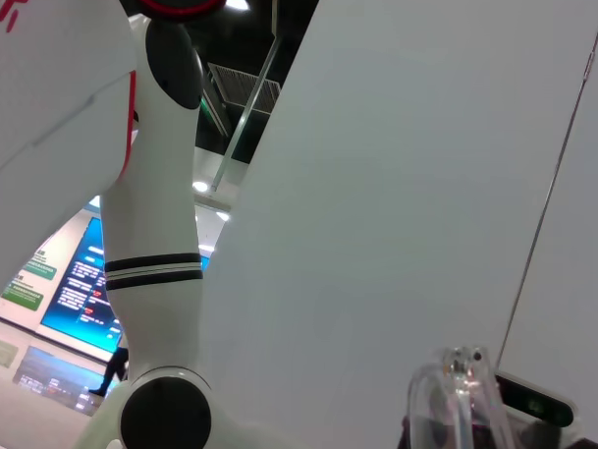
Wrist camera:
Q: how far is it the surface at (x=345, y=237) to the surface at (x=325, y=20)
A: 33.8 cm
Q: Determine whether the surface at (x=345, y=237) is positioned farther from the camera than the surface at (x=33, y=314). Reply YES or NO.
A: NO
Q: Depth reading at the surface at (x=533, y=262)?
A: 76.9 cm
Q: How far back from the lens is the surface at (x=266, y=163)?
A: 83.6 cm
Q: How much further away from here is the surface at (x=325, y=20) than the surface at (x=521, y=257)?
A: 12.0 cm
Q: Could you work out the distance between the surface at (x=533, y=262) and the surface at (x=521, y=257)?
A: 1.5 cm
Q: How far is the surface at (x=31, y=24) from where the picture was taken?
A: 23.7 cm
